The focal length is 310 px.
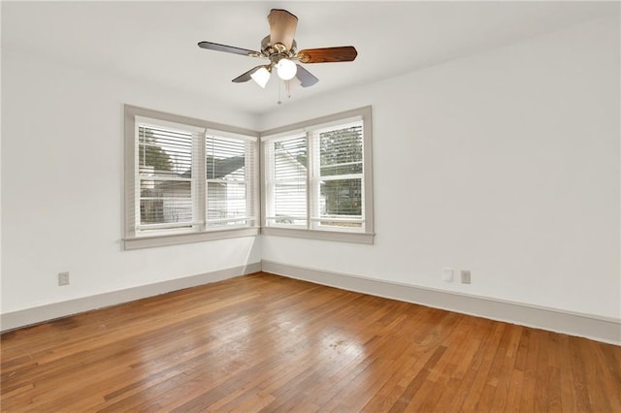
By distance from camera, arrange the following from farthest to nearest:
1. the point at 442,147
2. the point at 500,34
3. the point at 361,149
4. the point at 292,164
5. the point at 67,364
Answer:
the point at 292,164 > the point at 361,149 > the point at 442,147 > the point at 500,34 > the point at 67,364

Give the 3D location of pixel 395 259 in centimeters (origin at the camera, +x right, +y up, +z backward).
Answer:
(98, -61, -357)

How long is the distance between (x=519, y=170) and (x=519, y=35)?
3.84 ft

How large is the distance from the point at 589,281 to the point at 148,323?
12.6 feet

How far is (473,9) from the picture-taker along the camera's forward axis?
7.60 feet

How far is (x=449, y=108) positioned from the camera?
10.4 feet

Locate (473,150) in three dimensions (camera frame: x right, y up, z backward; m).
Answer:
(1.60, 0.55, -3.04)

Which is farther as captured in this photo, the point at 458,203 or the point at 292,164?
the point at 292,164

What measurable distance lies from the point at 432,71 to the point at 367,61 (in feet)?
2.37

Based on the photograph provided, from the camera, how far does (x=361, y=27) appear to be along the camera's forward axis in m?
2.54

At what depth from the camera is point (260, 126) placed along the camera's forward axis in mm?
5039

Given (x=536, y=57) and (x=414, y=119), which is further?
(x=414, y=119)

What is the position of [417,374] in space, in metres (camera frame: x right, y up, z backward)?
(0.70, -1.10, -2.01)

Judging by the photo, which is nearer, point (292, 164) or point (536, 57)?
point (536, 57)

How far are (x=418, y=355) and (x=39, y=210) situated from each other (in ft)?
11.9

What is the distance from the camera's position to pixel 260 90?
3938mm

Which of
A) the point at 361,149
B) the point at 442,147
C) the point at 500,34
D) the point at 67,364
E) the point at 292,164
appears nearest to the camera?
the point at 67,364

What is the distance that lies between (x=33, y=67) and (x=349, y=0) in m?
3.02

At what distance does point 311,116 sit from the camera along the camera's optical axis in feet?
14.2

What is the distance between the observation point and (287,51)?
238cm

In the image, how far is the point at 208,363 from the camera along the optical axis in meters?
2.18

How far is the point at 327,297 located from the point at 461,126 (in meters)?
2.36

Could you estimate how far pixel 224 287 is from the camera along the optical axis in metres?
4.12
